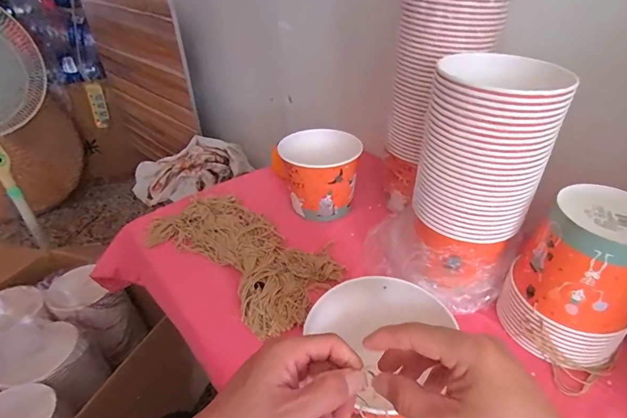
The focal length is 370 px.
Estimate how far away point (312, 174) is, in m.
0.682
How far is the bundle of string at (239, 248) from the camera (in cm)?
64.6
